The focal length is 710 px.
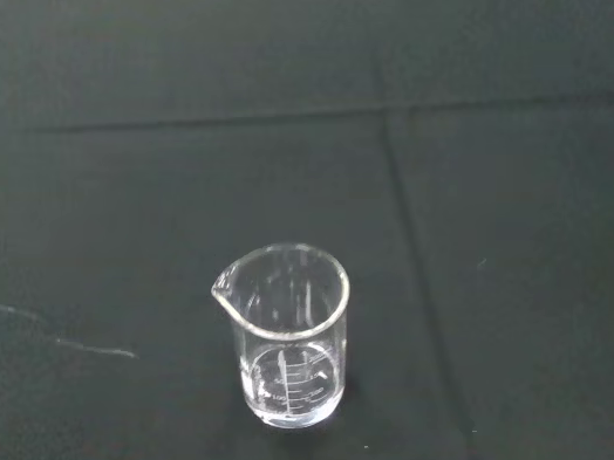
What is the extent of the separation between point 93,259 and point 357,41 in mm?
376

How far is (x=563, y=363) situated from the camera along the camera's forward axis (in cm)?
46.0

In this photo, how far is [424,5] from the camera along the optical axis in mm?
809

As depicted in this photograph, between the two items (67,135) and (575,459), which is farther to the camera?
(67,135)

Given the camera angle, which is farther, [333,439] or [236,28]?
[236,28]

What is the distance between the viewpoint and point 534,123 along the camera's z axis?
0.647 m

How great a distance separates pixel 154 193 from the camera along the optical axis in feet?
1.939

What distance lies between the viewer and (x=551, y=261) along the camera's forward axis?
52.4 cm

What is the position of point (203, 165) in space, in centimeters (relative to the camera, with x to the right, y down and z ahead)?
(-8.9, -5.5, 61.6)

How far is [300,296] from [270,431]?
84mm

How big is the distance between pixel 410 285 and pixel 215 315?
0.462 ft

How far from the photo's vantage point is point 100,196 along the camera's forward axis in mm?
591

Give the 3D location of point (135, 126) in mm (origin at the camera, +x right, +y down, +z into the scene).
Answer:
(-156, -94, 659)

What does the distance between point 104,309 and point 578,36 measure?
553 mm

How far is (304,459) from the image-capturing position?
0.416 m

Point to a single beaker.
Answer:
[290, 335]

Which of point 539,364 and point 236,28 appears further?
point 236,28

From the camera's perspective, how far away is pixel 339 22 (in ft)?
2.578
